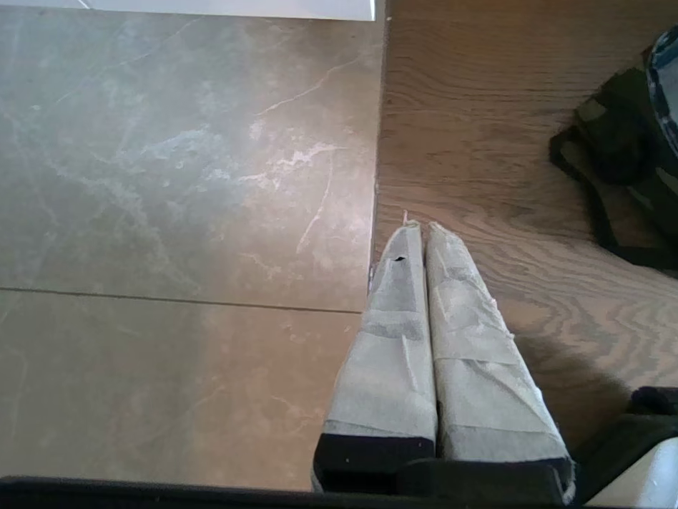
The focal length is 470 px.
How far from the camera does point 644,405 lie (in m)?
0.538

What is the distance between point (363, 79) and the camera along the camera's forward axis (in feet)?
2.204

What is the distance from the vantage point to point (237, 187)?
666mm

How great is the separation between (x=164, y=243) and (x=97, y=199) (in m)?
0.119

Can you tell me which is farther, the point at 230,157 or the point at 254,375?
the point at 230,157

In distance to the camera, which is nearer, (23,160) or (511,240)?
(511,240)

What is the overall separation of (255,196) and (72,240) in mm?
264

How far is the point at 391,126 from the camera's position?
2.158ft

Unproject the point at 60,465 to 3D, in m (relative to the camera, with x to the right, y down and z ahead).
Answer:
(-0.372, 0.284, 0.649)

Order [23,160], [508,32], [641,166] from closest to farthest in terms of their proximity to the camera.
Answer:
[641,166] < [508,32] < [23,160]

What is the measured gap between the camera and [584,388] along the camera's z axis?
1.927 feet

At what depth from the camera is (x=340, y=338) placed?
2.037 feet

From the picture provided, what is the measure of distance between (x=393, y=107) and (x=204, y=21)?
1.011 feet

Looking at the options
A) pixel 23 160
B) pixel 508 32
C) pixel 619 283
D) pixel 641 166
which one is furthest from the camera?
pixel 23 160

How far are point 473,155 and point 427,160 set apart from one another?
66mm

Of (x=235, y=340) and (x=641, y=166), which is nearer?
(x=641, y=166)

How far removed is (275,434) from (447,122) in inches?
19.12

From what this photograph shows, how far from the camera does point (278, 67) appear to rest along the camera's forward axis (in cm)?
68.6

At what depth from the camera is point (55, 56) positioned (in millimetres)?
722

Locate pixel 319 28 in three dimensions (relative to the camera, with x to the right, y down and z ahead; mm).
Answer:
(-27, -331, 688)

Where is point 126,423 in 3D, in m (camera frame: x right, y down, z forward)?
(-0.281, 0.226, 0.639)

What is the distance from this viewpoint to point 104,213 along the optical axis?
680 millimetres

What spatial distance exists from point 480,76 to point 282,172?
31.5cm
